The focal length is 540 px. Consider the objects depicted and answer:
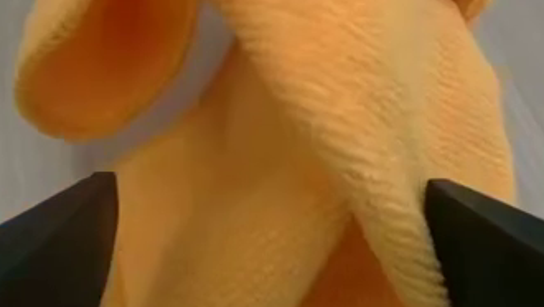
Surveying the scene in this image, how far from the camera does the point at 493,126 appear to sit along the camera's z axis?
12.0cm

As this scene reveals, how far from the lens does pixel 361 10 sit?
0.094 metres

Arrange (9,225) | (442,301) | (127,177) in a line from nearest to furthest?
(9,225)
(442,301)
(127,177)

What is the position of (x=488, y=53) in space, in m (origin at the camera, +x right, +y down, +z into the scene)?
(0.075, -0.035, 0.192)

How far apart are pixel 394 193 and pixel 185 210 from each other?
5.2cm

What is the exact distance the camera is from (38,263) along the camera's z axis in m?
0.070

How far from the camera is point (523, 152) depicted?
0.177 meters

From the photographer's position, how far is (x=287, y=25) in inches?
3.64

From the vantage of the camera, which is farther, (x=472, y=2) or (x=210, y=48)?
(x=210, y=48)

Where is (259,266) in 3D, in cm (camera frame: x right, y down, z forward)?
(-0.3, 2.2, 10.9)

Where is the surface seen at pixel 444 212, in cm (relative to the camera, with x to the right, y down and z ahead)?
(3.1, 1.0, 10.1)

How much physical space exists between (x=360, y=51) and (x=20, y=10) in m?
0.133

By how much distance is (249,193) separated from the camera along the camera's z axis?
0.114m

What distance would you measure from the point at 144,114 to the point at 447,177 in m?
0.093

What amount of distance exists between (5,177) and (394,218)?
11.2 cm

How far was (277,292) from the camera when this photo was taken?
0.110 meters

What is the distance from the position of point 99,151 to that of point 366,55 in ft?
0.310

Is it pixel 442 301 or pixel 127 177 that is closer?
pixel 442 301

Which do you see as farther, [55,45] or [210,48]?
[210,48]

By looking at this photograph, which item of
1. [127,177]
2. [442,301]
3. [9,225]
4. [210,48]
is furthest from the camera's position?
[210,48]

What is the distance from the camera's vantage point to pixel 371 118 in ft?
0.308

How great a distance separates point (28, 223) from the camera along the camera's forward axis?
7.7 cm

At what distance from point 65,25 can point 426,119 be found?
0.244 feet
